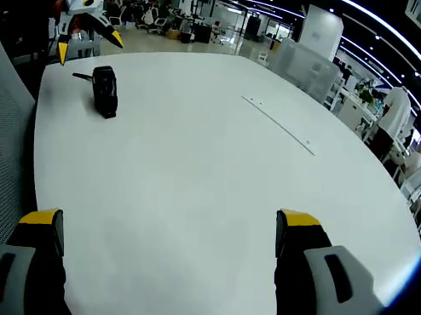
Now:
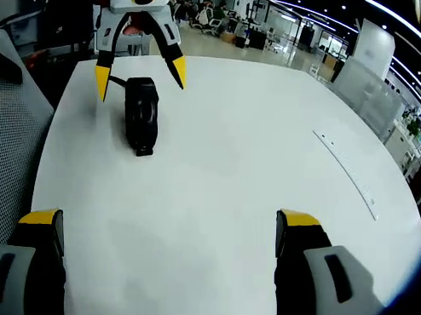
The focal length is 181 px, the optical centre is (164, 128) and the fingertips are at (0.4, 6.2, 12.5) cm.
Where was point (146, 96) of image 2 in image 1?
[108, 76]
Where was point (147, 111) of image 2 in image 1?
[110, 86]
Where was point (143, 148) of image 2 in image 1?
[109, 112]
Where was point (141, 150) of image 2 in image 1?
[107, 113]
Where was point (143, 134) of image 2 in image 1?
[108, 103]
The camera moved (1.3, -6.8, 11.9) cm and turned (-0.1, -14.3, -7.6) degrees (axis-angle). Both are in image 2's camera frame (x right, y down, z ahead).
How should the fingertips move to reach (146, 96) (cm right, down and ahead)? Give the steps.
Same point in image 1: (108, 76)
Lens distortion: too large to triangulate
Estimated depth ≈ 24.2 cm
Right of the camera = (x - centre x) · depth / focal length = (146 - 164) · 24.2 / 181 = -2.4 cm
Down from the camera = (y - centre y) · depth / focal length = (96 - 128) · 24.2 / 181 = -4.3 cm
From the fingertips = (right, down, depth) - fingertips = (-2.4, -4.3, 24.2) - (0.4, 6.2, 12.5) = (-2.8, -10.5, 11.7) cm
Between the fingers? no
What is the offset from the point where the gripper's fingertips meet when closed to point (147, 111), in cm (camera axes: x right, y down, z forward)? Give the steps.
Same point in image 1: (110, 86)
Lens distortion: too large to triangulate
Estimated depth ≈ 24.4 cm
Right of the camera = (x - centre x) · depth / focal length = (147 - 164) · 24.4 / 181 = -2.3 cm
Down from the camera = (y - centre y) · depth / focal length = (111 - 128) · 24.4 / 181 = -2.3 cm
From the fingertips = (right, down, depth) - fingertips = (-2.3, -2.3, 24.4) - (0.4, 6.2, 12.5) = (-2.7, -8.5, 11.9) cm
Between the fingers? no
